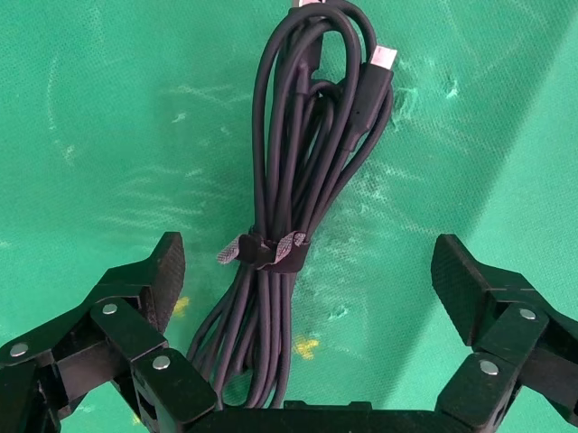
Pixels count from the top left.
When the spot at <146, 113> and the spot at <383, 52> are compared by distance to the camera, the closer is the spot at <383, 52>.
From the viewpoint of this photo, the spot at <272, 330> is 16.4cm away.
The spot at <122, 166> and the spot at <283, 285> sit about 8.3cm from each other.
The estimated depth of the spot at <122, 166> from the camera is 16.3cm.
